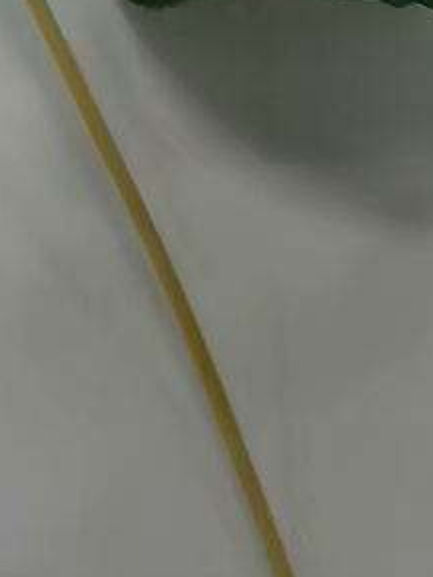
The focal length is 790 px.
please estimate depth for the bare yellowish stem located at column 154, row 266 Roughly 153 mm from the viewpoint.
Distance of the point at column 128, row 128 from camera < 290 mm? Yes.
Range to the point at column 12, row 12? 150 mm.
